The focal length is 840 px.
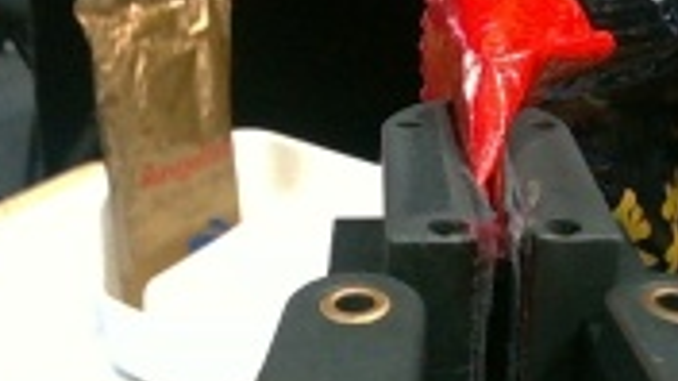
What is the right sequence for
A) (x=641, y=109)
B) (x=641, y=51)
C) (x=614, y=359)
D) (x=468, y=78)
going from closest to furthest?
1. (x=614, y=359)
2. (x=468, y=78)
3. (x=641, y=51)
4. (x=641, y=109)

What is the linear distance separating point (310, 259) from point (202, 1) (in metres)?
0.171

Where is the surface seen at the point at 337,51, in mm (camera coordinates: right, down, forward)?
(-1, -216, 1297)

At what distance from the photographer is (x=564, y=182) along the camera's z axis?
8.6 cm

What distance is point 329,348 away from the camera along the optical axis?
2.64 inches

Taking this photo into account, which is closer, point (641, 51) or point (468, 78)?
point (468, 78)

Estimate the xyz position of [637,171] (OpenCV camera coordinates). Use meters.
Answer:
(0.056, -0.004, 0.152)

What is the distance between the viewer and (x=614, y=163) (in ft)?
0.483

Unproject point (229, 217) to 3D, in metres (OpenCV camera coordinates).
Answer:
(-0.060, 0.014, 0.468)

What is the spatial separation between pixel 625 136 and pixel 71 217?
494mm

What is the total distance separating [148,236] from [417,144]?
340 millimetres

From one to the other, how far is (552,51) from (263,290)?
1.318 feet

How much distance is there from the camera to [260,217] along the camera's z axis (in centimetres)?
49.4

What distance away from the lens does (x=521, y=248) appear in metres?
0.079

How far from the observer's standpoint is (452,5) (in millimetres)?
116

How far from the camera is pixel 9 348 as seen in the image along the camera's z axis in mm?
456

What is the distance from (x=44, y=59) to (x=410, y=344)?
155.2 cm

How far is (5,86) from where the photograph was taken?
8.040 ft

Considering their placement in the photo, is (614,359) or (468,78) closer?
(614,359)

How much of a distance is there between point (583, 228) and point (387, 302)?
0.020m

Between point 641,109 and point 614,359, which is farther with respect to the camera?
point 641,109

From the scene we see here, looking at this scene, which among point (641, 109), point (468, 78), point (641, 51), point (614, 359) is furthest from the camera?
point (641, 109)

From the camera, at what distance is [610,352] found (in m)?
0.071
